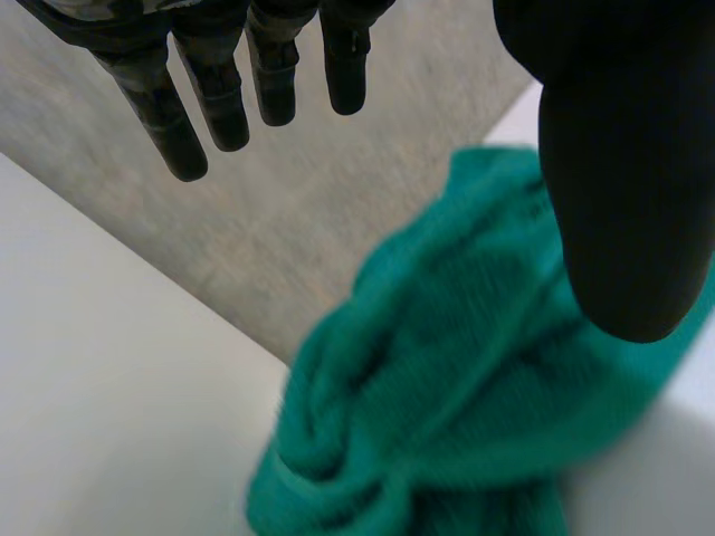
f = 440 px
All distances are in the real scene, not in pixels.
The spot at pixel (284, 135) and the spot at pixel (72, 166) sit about 0.214 meters from each other.
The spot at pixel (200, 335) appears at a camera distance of 0.413 meters.
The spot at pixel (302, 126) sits 0.470 meters from the camera.
